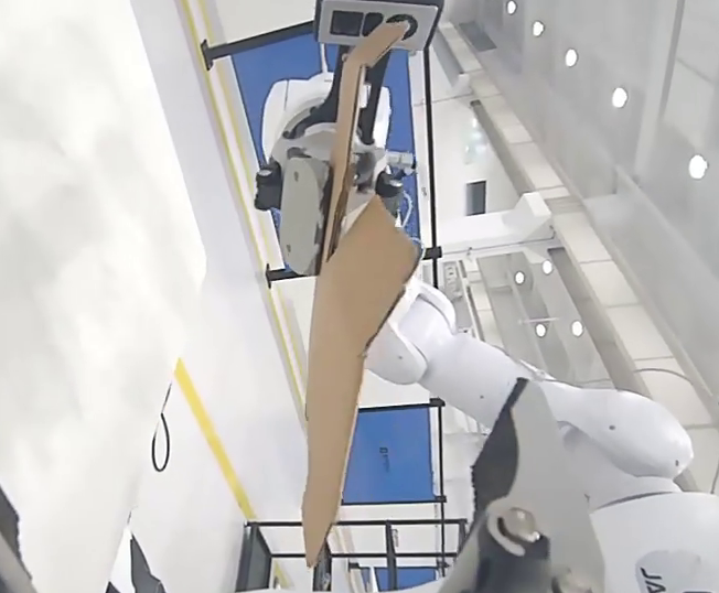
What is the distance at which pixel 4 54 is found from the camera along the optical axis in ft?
1.168

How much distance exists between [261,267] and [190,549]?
2.050 meters

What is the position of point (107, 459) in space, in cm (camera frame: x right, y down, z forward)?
(-22.6, 14.7, 43.7)

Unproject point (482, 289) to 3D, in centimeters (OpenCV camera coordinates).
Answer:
(133.8, -6.5, 633.5)

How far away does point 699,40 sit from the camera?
14.909 feet

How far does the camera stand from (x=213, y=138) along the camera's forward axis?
2885 millimetres

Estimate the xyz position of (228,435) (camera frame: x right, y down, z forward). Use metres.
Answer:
(-0.628, 0.681, 2.493)

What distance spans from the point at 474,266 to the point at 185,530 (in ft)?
16.689

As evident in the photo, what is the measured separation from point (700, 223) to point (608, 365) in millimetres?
1406

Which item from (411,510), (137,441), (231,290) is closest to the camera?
(137,441)

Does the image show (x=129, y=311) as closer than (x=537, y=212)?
Yes

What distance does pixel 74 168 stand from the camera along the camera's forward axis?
438mm

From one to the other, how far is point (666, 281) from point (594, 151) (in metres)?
1.507

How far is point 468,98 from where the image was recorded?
6.717 meters

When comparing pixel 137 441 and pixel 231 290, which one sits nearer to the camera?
pixel 137 441

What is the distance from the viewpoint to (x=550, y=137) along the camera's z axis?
6447mm

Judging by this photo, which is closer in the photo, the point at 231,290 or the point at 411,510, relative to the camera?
the point at 231,290

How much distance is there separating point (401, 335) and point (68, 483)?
15.70 inches

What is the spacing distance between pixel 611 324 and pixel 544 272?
108.5 centimetres

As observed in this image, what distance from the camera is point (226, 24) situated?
2828 mm

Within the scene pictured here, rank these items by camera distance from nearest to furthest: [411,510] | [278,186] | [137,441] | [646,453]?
[278,186], [137,441], [646,453], [411,510]

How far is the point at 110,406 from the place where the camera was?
457mm

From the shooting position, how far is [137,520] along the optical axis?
152.3 centimetres
